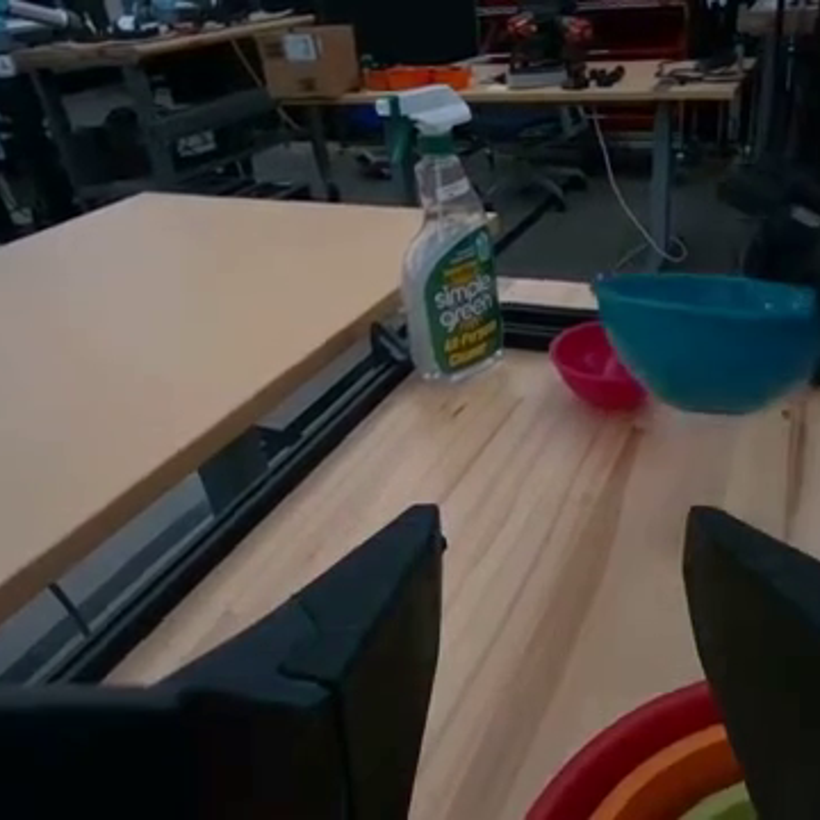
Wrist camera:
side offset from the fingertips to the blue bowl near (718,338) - 9.4 cm right.
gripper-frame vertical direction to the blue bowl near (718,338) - Down.
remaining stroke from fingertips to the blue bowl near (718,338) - 27.3 cm.
